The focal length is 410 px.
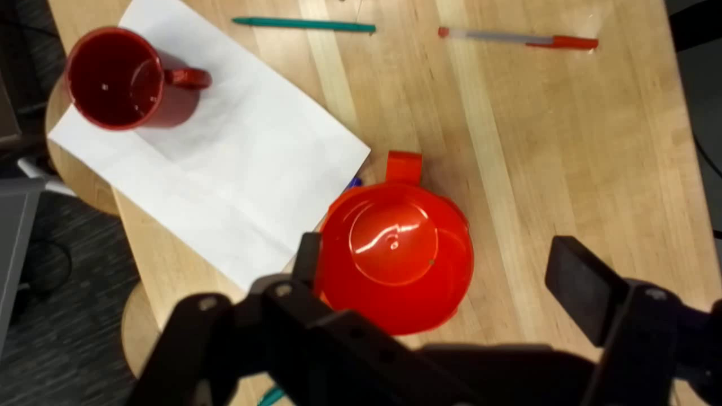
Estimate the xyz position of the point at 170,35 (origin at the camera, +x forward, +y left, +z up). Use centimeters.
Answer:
(43.7, 20.2, 17.7)

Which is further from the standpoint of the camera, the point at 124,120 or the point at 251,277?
the point at 251,277

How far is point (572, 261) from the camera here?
5.60 inches

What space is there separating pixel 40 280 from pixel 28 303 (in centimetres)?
10.0

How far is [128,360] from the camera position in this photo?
83.7 centimetres

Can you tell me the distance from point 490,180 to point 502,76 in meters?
0.103

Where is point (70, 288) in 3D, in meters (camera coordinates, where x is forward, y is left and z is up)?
(1.546, 1.088, -0.319)

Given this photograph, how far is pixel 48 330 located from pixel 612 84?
193.6 cm

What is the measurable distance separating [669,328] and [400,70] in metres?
0.367

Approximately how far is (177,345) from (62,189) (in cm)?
153.3

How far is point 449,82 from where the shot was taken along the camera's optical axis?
41.6cm

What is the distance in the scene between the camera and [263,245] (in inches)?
17.57

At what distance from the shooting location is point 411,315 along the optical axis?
376mm

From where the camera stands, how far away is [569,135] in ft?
1.348

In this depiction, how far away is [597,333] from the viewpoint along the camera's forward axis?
0.423ft

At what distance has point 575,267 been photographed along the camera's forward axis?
14.0 cm

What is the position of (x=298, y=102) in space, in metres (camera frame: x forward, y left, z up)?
(0.432, 0.066, 0.105)

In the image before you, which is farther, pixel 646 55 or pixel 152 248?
pixel 152 248

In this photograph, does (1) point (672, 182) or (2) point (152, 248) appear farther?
(2) point (152, 248)

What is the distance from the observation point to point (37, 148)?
4.816ft

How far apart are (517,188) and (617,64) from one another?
0.150m
